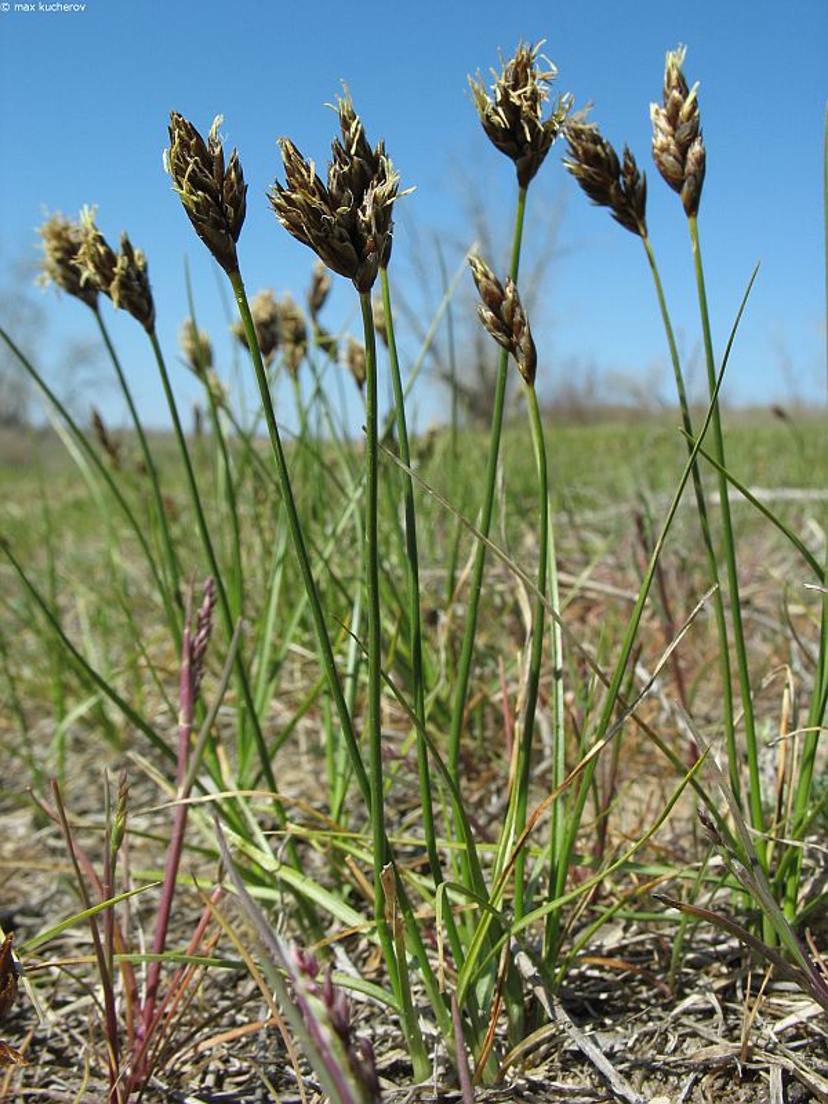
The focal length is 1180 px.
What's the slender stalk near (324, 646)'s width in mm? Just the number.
1
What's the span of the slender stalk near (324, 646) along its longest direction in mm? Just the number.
69
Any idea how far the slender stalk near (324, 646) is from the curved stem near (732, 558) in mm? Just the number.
43
